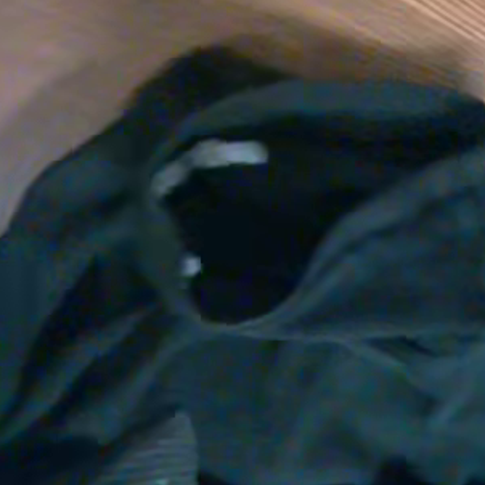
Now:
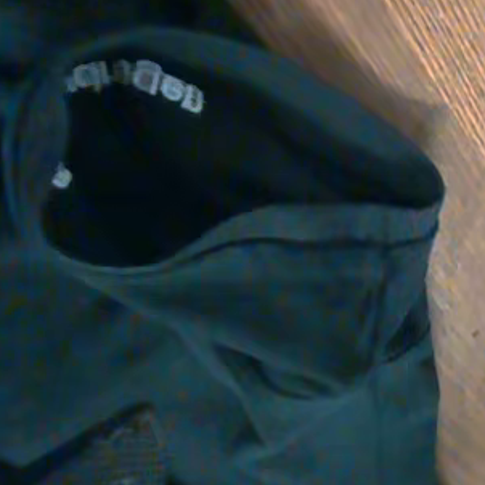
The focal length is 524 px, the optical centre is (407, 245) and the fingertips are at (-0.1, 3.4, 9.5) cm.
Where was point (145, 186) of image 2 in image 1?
[253, 241]
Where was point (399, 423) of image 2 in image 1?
out of view
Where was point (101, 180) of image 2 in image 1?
[223, 251]
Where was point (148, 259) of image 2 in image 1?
[285, 294]
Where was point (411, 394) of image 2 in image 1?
out of view
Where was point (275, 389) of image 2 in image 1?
[433, 354]
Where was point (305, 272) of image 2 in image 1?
[411, 247]
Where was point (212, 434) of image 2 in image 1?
[401, 412]
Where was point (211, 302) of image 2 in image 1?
[349, 307]
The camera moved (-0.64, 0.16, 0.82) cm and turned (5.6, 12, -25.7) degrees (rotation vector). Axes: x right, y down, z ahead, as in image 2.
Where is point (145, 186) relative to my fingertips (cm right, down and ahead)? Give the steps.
In image 1: (253, 241)
Lens distortion: small
With the camera's turn undone = (253, 241) rotated by (-5.6, -12, 25.7) degrees = (136, 195)
Parallax in x = 136 - 145 = -9 px, too small to triangulate
Depth ≈ 15.8 cm
Right of the camera = (x - centre x) * depth / focal length = (145 - 407) * 15.8 / 524 = -7.9 cm
Down from the camera = (y - centre y) * depth / focal length = (186 - 245) * 15.8 / 524 = -1.8 cm
From the fingertips = (right, down, depth) - fingertips = (-7.9, -1.8, 15.8) - (-0.1, 3.4, 9.5) = (-7.8, -5.2, 6.3) cm
Between the fingers? no
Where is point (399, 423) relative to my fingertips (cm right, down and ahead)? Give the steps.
In image 1: out of view, so can't triangulate
Depth ≈ 22.8 cm
Right of the camera = (x - centre x) * depth / focal length = (399 - 407) * 22.8 / 524 = -0.3 cm
Down from the camera = (y - centre y) * depth / focal length = (423 - 245) * 22.8 / 524 = 7.7 cm
From the fingertips = (right, down, depth) - fingertips = (-0.3, 7.7, 22.8) - (-0.1, 3.4, 9.5) = (-0.2, 4.3, 13.3) cm
Between the fingers? no
